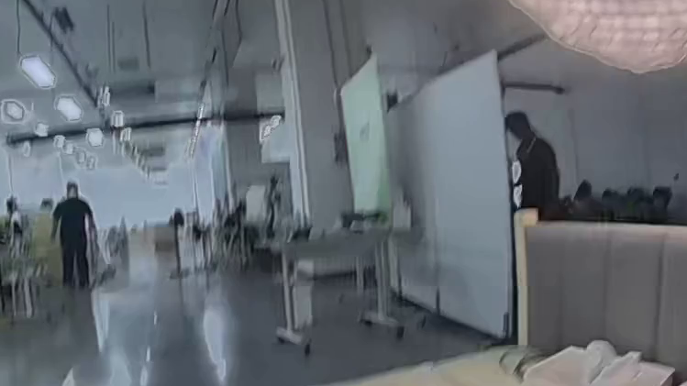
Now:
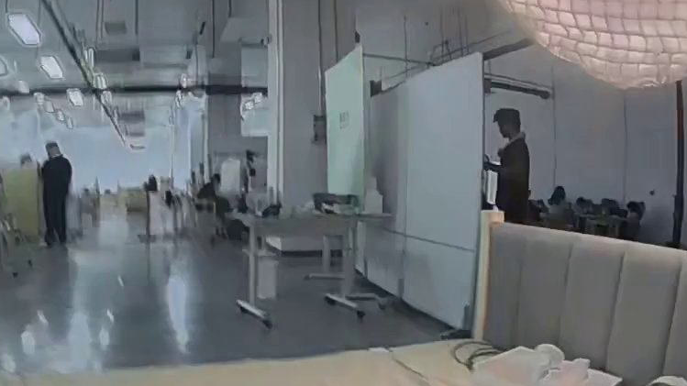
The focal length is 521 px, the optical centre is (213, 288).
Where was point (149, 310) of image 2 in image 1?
[187, 346]
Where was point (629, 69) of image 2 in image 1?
[646, 51]
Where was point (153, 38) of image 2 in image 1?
[166, 71]
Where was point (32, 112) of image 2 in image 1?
[54, 155]
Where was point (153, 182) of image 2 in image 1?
[179, 216]
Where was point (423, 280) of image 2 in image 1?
[459, 290]
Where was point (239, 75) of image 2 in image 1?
[255, 101]
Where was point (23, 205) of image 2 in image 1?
[50, 249]
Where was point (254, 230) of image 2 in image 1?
[285, 256]
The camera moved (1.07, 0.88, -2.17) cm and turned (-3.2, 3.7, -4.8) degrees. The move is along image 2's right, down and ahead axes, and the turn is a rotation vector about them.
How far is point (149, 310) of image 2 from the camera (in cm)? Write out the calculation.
Match in image 1: (187, 346)
Lens distortion: small
Corrected for the turn = (187, 346) rotated by (3.2, -3.7, 4.8) degrees = (150, 313)
Shift in y = 313 − 310 = 3 px, too small to triangulate
Depth by eye ≈ 399.9 cm
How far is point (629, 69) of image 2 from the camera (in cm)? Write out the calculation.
Match in image 1: (646, 51)
Lens distortion: too large to triangulate
Depth by eye ≈ 104.6 cm
